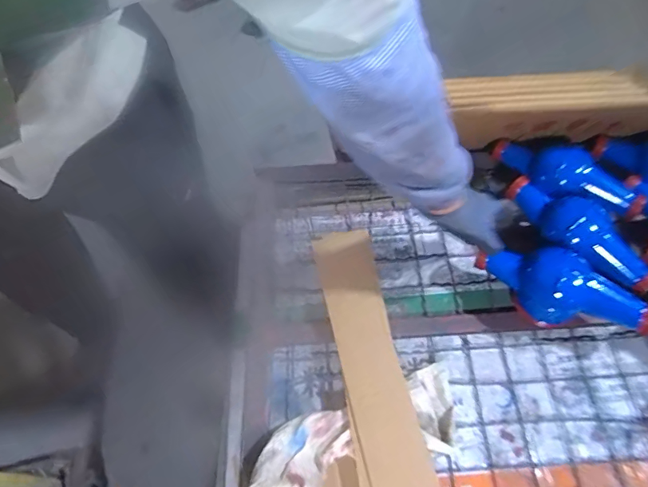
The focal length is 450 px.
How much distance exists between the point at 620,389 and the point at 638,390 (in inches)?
0.81

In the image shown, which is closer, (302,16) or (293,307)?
(302,16)

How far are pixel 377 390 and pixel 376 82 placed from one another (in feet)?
1.28

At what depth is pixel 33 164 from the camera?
16.61 inches

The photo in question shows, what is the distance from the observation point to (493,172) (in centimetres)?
73.7

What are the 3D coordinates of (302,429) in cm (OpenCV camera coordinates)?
(-2.5, 22.0, 54.6)

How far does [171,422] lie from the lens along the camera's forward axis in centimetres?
98.3

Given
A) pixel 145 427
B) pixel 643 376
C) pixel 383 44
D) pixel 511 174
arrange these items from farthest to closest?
pixel 145 427
pixel 511 174
pixel 643 376
pixel 383 44

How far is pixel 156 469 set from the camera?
96.2 cm

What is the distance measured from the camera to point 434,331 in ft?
2.08

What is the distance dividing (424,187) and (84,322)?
35.48 inches

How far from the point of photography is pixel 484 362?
606 millimetres

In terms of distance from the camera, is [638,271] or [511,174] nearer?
[638,271]

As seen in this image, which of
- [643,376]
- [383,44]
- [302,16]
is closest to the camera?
[302,16]

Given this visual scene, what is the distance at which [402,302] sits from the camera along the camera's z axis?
2.161 feet

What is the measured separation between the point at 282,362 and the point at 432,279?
0.822ft

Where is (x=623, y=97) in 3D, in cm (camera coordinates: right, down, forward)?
(39.5, -19.2, 57.1)

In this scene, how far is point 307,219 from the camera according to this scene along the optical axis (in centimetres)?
74.0

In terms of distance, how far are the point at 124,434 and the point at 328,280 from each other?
652 millimetres

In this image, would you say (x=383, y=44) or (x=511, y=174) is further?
(x=511, y=174)

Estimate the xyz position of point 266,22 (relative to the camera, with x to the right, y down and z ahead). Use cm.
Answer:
(-3.2, -12.2, 24.2)

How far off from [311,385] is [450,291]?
241 mm

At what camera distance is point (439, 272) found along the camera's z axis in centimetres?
67.6
